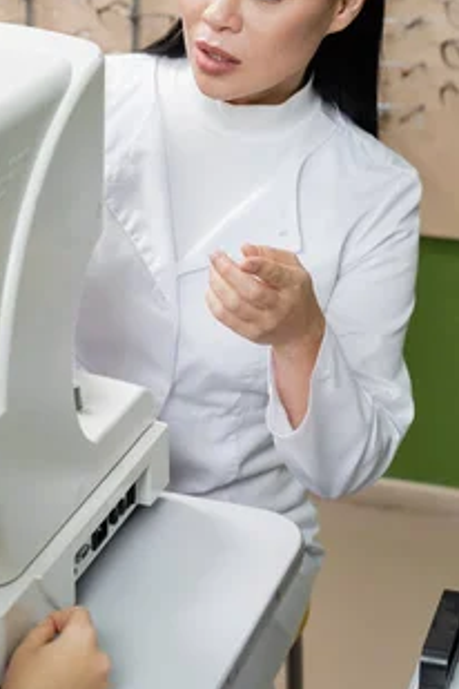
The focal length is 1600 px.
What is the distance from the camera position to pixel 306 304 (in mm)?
1509

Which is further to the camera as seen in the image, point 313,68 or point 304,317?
point 313,68

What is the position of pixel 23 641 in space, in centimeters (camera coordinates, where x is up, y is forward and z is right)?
(-23, 127, -16)

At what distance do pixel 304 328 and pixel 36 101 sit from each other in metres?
0.42

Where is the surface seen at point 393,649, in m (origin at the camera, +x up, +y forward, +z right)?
(-0.53, 2.85, 0.28)

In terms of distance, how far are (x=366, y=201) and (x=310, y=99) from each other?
0.14 m

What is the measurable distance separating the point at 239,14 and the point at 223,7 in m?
0.02

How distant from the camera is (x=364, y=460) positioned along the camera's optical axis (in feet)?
5.53

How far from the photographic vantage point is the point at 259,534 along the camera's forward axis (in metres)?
1.48

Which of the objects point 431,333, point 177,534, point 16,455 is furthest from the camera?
point 431,333

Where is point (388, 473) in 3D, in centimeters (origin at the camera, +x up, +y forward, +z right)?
(-26, 332, 33)

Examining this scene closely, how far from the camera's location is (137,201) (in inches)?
72.1

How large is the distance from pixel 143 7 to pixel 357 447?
161 cm

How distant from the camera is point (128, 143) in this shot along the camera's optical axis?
1.85 meters

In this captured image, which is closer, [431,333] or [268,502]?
[268,502]

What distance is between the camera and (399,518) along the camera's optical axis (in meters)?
3.29

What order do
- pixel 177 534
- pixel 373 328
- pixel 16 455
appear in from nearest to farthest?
pixel 16 455, pixel 177 534, pixel 373 328

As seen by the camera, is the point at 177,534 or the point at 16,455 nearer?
the point at 16,455

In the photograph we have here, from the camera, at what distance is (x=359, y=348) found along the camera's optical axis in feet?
5.76

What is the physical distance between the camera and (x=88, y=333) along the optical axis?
183 centimetres

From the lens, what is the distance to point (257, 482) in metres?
1.86

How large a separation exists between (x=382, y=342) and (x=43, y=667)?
0.66 metres

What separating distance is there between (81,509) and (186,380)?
0.45 metres
